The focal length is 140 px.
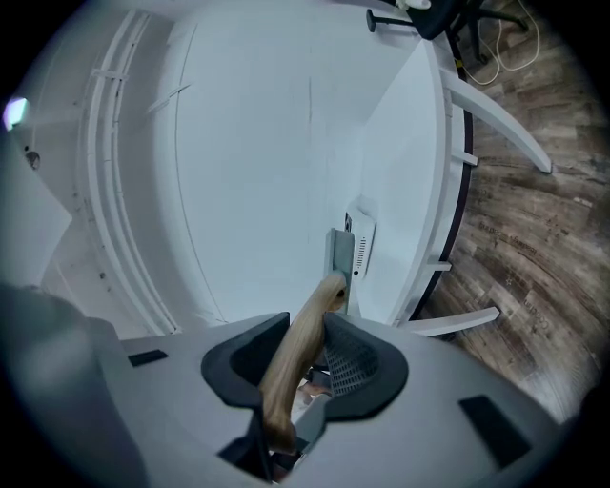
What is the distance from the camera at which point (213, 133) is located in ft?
2.459

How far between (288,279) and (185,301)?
5.838ft

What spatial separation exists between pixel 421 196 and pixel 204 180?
1250mm

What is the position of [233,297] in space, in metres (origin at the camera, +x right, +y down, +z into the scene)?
(-0.767, 0.583, 1.364)

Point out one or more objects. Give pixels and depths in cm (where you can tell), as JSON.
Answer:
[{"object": "stove", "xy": [360, 245], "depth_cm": 56.7}, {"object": "pan", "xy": [339, 259]}]

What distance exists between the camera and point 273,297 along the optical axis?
1.259 metres

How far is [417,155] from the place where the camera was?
24.8 cm

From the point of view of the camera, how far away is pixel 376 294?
49.0 centimetres

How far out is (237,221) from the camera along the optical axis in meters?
0.992

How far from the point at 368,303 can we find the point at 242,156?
3.539 ft

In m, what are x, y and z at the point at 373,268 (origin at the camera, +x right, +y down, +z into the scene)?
(0.270, 0.105, 0.546)

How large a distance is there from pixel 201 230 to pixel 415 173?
1.408 meters

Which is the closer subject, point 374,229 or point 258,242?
point 374,229

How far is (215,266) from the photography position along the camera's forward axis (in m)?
1.217

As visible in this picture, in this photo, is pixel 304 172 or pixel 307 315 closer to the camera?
pixel 307 315

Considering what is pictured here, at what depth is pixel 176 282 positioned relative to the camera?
1498 millimetres

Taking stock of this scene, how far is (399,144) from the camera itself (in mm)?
319

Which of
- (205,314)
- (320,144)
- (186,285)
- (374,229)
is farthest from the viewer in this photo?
(205,314)
